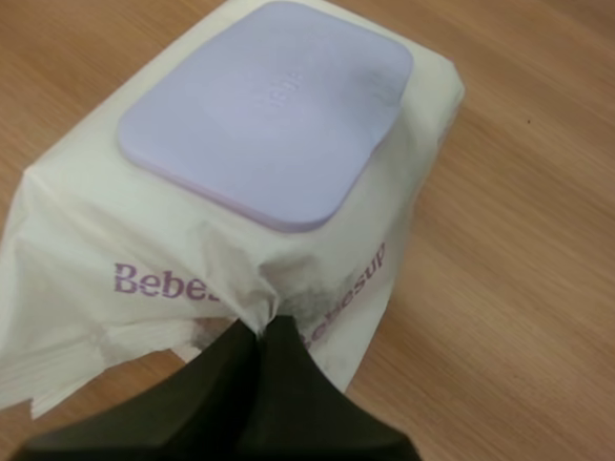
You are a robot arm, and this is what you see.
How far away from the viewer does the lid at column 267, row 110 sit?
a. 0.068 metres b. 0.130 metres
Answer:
b. 0.130 metres
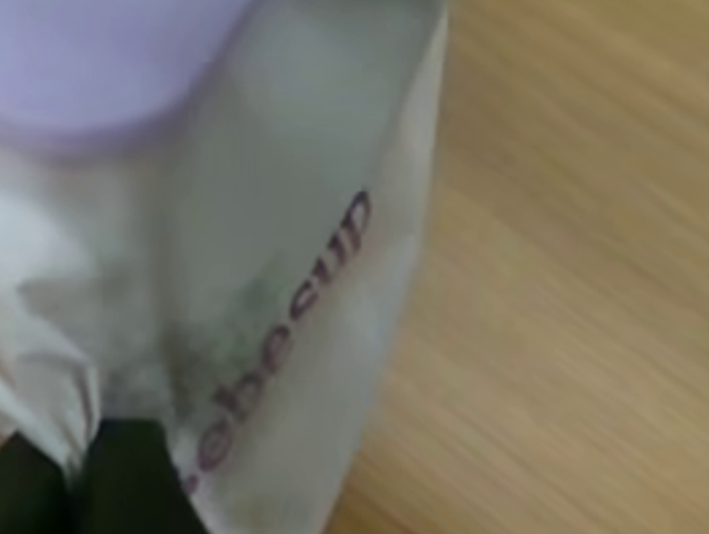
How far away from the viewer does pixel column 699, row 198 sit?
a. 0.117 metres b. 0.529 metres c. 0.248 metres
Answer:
c. 0.248 metres
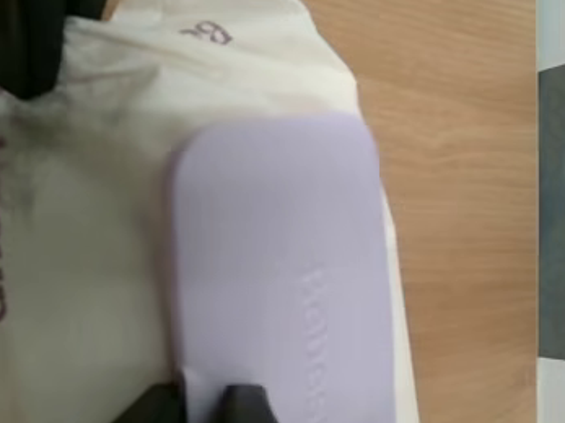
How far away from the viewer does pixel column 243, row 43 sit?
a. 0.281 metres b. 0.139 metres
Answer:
b. 0.139 metres
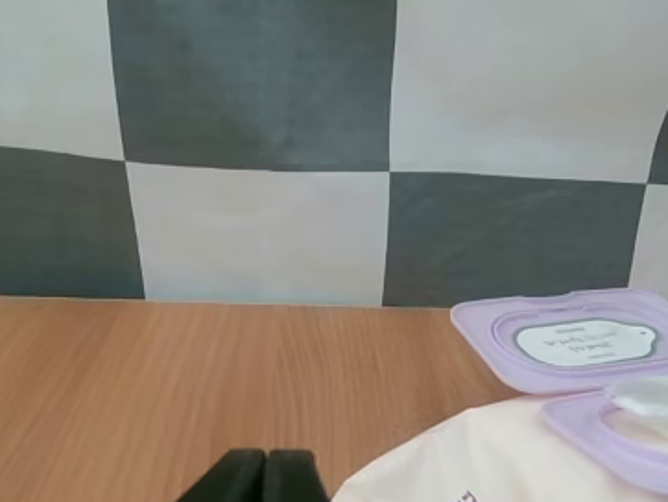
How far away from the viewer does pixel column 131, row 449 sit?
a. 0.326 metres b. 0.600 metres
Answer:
a. 0.326 metres
